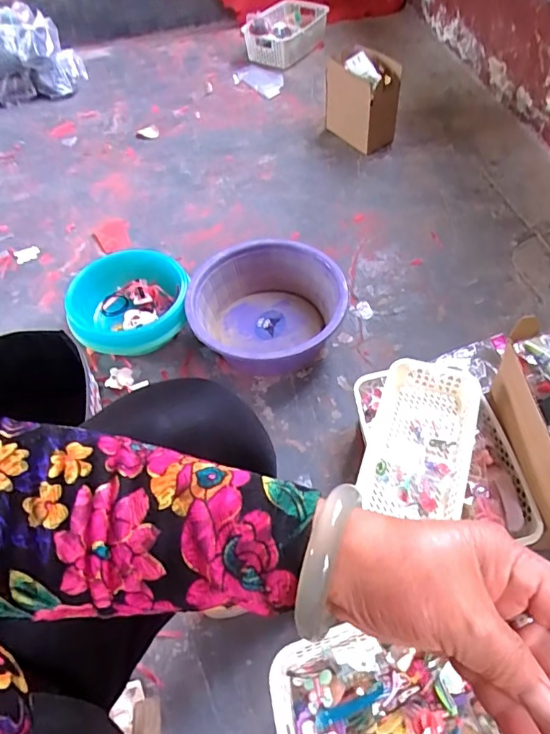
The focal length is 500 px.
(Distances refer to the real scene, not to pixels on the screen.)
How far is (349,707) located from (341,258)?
33.02 inches

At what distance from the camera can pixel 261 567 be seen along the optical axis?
23.3 centimetres

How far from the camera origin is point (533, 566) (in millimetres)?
215

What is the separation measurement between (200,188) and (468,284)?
74.6 cm

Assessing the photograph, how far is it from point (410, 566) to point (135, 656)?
279 millimetres

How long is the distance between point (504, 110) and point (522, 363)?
1.027 meters

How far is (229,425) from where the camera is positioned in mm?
360

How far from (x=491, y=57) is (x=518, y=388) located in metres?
1.189

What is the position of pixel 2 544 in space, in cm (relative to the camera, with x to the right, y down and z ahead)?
(-13.8, 9.0, 25.5)

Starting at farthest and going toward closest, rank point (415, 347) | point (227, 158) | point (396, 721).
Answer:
point (227, 158) > point (415, 347) > point (396, 721)

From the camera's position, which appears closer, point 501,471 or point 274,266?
point 501,471

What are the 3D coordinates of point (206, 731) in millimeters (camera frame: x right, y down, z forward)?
(-86, 458, 631)

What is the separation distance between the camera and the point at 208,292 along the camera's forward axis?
39.45 inches

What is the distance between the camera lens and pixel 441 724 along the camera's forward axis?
1.640ft

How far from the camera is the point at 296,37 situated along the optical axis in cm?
150.1

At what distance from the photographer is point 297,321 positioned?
3.325ft

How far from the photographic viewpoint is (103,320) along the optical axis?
1.028 m

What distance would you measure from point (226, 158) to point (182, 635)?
118.2 cm

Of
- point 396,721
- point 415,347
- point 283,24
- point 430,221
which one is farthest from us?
point 283,24

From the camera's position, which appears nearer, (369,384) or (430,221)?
(369,384)

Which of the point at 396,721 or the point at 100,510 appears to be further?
the point at 396,721

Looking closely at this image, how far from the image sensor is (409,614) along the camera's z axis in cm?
20.8

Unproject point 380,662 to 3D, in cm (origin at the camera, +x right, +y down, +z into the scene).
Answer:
(11.1, 31.1, 52.8)
